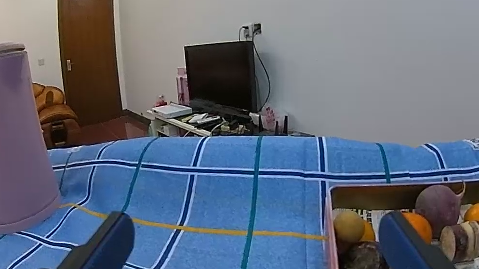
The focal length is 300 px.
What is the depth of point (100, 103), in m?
4.078
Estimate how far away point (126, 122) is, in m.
4.011
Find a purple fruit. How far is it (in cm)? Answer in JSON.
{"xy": [438, 203], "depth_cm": 23.7}
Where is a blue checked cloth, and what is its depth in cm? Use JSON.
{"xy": [243, 201], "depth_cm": 33.2}
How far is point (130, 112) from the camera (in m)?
4.239
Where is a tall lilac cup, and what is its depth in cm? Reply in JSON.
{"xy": [16, 192], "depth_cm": 27.3}
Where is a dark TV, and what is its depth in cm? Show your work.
Position in the image: (219, 70)
Edges: (218, 43), (223, 105)
Apparent size = √((223 − 218)² + (105 − 43)²) = 62 px
Actual size ≈ 43.8 cm
Distance = focal length × actual size / apparent size = 300 × 43.8 / 62 = 211.9 cm
